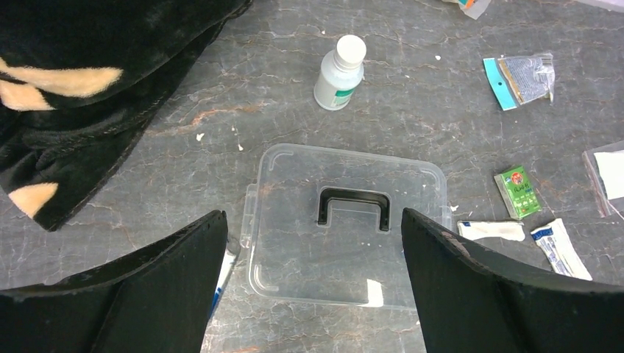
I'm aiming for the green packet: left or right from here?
right
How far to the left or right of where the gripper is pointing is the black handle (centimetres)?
1.8 cm to the right
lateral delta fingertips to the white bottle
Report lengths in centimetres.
2.8 cm to the right
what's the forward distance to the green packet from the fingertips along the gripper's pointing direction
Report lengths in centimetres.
approximately 13.5 cm
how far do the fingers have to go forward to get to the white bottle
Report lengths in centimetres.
approximately 20.3 cm
